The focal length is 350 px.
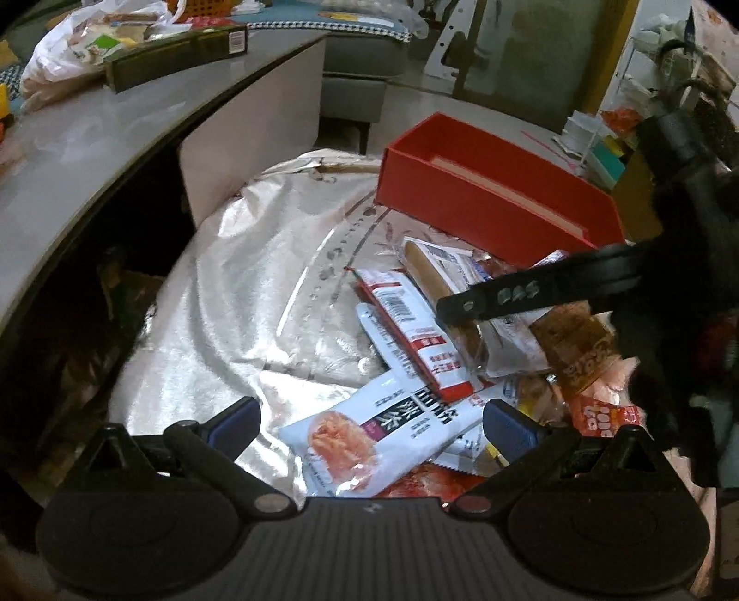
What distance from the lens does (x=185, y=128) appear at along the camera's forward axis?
0.748 feet

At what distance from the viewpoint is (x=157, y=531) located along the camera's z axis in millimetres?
43

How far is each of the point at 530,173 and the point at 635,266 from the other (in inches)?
15.38

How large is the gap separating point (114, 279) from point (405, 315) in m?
0.283

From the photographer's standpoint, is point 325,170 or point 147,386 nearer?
point 147,386

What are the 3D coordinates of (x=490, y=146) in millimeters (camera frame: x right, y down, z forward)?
(167, -246, 421)

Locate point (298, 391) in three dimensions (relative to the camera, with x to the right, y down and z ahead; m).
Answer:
(-0.051, 0.048, 0.229)

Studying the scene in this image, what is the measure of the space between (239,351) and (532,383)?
0.219 meters

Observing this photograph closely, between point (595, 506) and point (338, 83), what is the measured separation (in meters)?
0.967

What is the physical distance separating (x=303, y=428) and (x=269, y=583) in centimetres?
16.8

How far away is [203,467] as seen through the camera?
0.069 metres

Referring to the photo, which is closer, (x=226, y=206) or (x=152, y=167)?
(x=152, y=167)

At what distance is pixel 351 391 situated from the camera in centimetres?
23.6

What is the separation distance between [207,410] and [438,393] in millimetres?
156

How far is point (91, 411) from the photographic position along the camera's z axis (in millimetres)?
237

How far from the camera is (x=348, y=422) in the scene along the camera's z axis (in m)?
0.198

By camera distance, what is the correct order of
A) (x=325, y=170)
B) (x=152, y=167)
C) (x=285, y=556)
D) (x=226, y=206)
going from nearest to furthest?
(x=285, y=556) → (x=152, y=167) → (x=226, y=206) → (x=325, y=170)

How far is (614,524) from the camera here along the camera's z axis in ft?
0.140

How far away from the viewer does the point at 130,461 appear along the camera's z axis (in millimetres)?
63

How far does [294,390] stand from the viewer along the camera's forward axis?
0.229 meters

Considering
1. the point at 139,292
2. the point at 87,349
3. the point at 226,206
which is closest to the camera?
the point at 87,349

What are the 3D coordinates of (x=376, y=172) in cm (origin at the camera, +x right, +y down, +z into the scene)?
(0.5, -19.1, 41.2)
